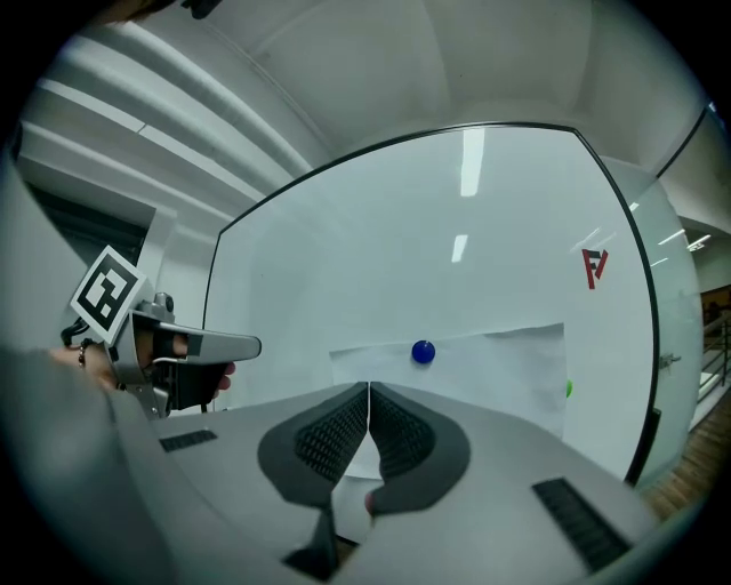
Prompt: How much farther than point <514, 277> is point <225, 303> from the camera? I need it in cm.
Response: 26.2cm

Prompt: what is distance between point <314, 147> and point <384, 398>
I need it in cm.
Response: 196.5cm

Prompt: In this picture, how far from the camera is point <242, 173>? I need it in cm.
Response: 57.8cm

